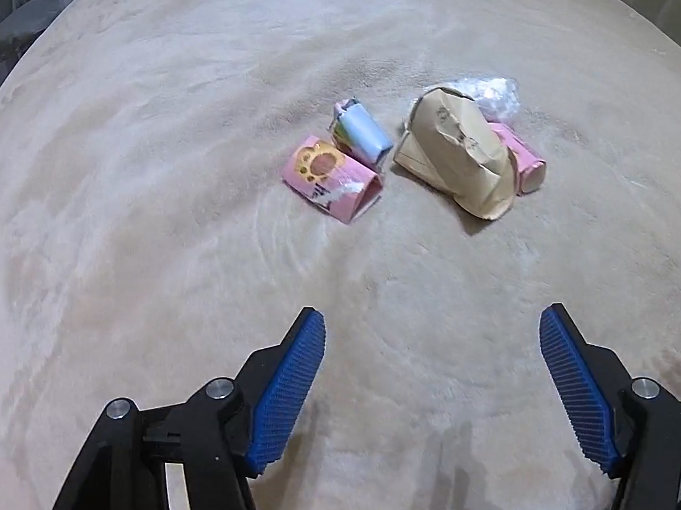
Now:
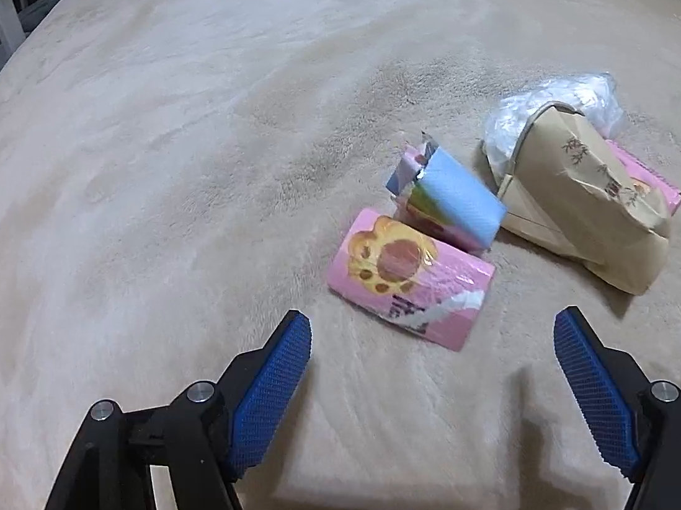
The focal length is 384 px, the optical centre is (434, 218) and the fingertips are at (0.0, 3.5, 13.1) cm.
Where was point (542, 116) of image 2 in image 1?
[430, 93]
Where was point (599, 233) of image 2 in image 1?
[457, 171]
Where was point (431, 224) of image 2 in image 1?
[345, 146]
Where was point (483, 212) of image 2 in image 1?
[372, 139]
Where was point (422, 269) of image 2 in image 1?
[334, 169]
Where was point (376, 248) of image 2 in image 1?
[312, 156]
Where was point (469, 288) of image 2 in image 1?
[356, 181]
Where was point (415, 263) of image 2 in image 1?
[331, 166]
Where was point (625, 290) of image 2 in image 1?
[473, 213]
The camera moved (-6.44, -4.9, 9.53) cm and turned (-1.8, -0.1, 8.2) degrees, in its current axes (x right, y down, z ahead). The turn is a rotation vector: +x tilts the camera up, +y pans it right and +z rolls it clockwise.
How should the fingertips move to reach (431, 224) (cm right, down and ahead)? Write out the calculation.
Same point in image 1: (345, 146)
Lens distortion: small
Without the rotation = (345, 146) rotated by (1.8, 0.1, -8.2) degrees = (335, 147)
Disparity in x = 335 - 431 = -96 px
Pixels from centre = 335 - 434 = -99 px
Depth = (focal length * move right - pixels from centre * move ahead) / disparity = (384 * (-6.44) - (-99) * 9.53) / (-96) = (-2472.96 - (-943.47)) / (-96) = -1529.49 / (-96) = 15.9 cm
Right of the camera = (x - centre x) * depth / focal length = (431 - 434) * 15.9 / 384 = -0.1 cm
Down from the camera = (y - centre y) * depth / focal length = (224 - 218) * 15.9 / 384 = 0.2 cm
Offset = (right, down, depth) - fingertips = (-0.1, 0.2, 15.9) - (0.0, 3.5, 13.1) = (-0.1, -3.3, 2.8) cm
Is that point where the fingertips would close? no
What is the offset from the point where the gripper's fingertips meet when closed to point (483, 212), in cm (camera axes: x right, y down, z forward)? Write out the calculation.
Same point in image 1: (372, 139)
Lens distortion: small
Without the rotation = (372, 139) rotated by (1.8, 0.1, -8.2) degrees = (361, 136)
Disparity in x = 361 - 483 = -122 px
Pixels from centre = 361 - 434 = -73 px
Depth = (focal length * move right - pixels from centre * move ahead) / disparity = (384 * (-6.44) - (-73) * 9.53) / (-122) = (-2472.96 - (-695.69)) / (-122) = -1777.27 / (-122) = 14.6 cm
Right of the camera = (x - centre x) * depth / focal length = (483 - 434) * 14.6 / 384 = 1.9 cm
Down from the camera = (y - centre y) * depth / focal length = (212 - 218) * 14.6 / 384 = -0.2 cm
Offset = (right, down, depth) - fingertips = (1.9, -0.2, 14.6) - (0.0, 3.5, 13.1) = (1.9, -3.7, 1.5) cm
Is that point where the fingertips would close? no
